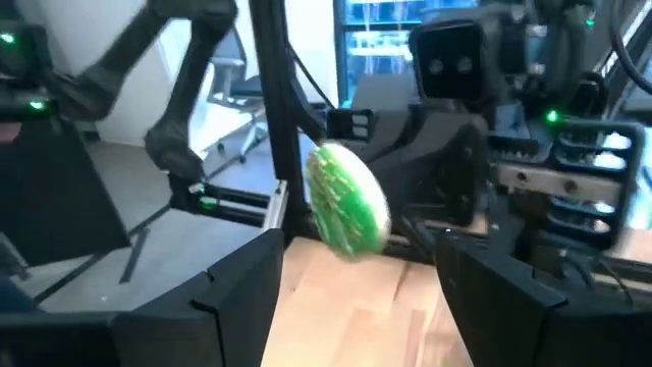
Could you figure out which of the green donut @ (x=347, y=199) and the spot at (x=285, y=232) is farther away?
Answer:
The spot at (x=285, y=232) is more distant.
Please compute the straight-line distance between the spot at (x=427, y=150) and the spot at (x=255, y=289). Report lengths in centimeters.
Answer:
It comes to 11 centimeters.
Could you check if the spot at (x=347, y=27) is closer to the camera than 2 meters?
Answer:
no
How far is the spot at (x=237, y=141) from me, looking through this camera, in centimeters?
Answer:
307 centimeters or so.
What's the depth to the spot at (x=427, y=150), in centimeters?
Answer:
It's roughly 16 centimeters from the lens.
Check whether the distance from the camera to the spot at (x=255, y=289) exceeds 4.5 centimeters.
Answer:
yes
